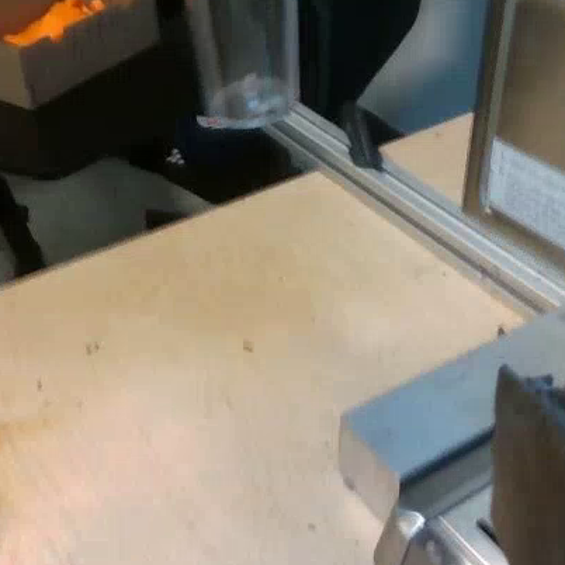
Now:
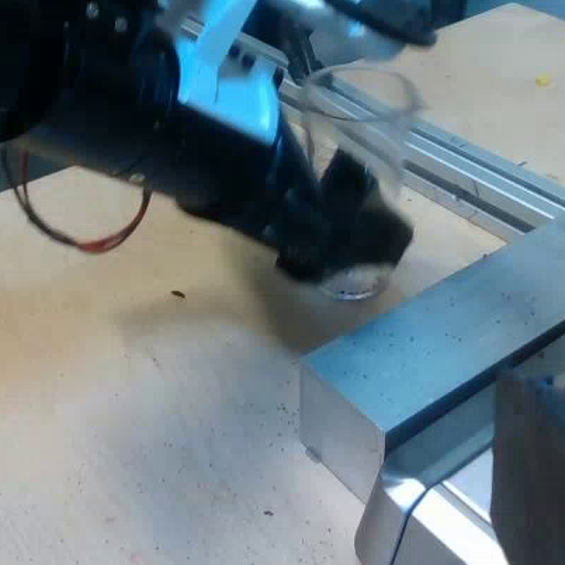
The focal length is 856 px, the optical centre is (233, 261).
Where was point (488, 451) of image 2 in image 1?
[473, 496]
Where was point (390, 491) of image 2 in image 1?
[400, 520]
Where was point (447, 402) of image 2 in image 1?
[449, 455]
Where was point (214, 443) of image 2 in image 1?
[272, 472]
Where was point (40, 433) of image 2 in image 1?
[140, 456]
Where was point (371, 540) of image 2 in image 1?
[385, 555]
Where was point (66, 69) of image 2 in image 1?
moved
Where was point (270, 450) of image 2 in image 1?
[315, 480]
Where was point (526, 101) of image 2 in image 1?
hidden
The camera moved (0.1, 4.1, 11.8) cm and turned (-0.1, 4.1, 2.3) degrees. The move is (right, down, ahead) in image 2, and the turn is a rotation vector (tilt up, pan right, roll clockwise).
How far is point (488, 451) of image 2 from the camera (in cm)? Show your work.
Match in image 1: (473, 496)
Lens distortion: small
Corrected for the turn = (473, 496) rotated by (0.1, -4.1, -2.3) degrees = (417, 482)
Shift in x = 417 − 488 = -71 px
Pixels from centre = 417 − 233 = 184 px
Depth = (focal length × move right − pixels from centre × move ahead) / shift = (856 × 0.1 − 184 × 11.8) / (-71) = (85.6 − 2171.2) / (-71) = -2085.6 / (-71) = 29.4 cm
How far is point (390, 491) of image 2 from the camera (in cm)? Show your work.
Match in image 1: (400, 520)
Lens distortion: small
Corrected for the turn = (400, 520) rotated by (0.1, -4.1, -2.3) degrees = (347, 510)
Shift in x = 347 − 390 = -43 px
Pixels from centre = 347 − 233 = 114 px
Depth = (focal length × move right − pixels from centre × move ahead) / shift = (856 × 0.1 − 114 × 11.8) / (-43) = (85.6 − 1345.2) / (-43) = -1259.6 / (-43) = 29.3 cm
